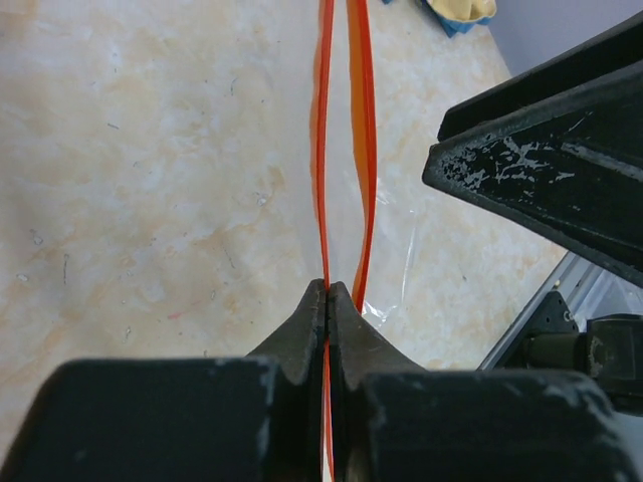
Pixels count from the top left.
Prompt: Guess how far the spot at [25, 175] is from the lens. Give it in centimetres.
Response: ~24.4 centimetres

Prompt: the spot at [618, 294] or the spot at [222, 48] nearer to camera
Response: the spot at [222, 48]

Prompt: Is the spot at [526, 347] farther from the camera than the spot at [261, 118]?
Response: yes

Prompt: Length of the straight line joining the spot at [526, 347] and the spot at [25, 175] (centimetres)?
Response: ~49.2 centimetres

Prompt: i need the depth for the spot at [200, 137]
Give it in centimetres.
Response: ~30.7 centimetres

